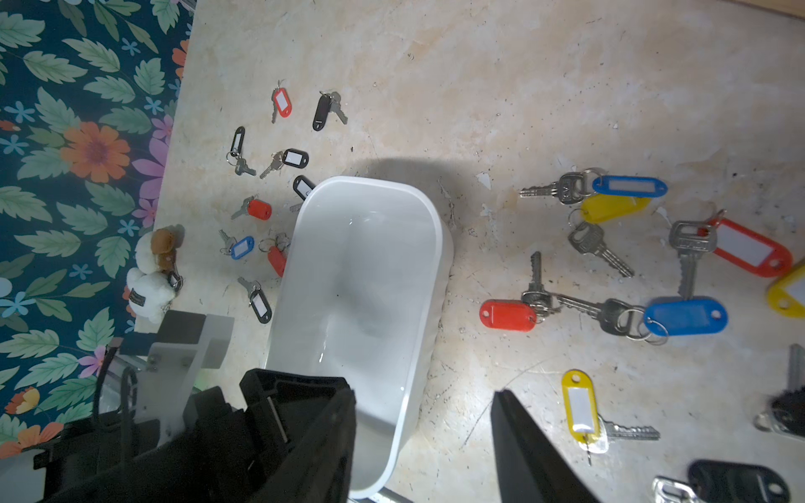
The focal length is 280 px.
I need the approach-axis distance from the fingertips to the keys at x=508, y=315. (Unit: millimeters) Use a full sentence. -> The forward offset of the keys at x=508, y=315 from the gripper's fingertips along the gripper's pointing direction is 136 mm.
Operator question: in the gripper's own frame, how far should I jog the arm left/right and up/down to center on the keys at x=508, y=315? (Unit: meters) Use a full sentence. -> To center the keys at x=508, y=315 on the tool axis, the gripper moves 0.084 m to the right and 0.073 m down.
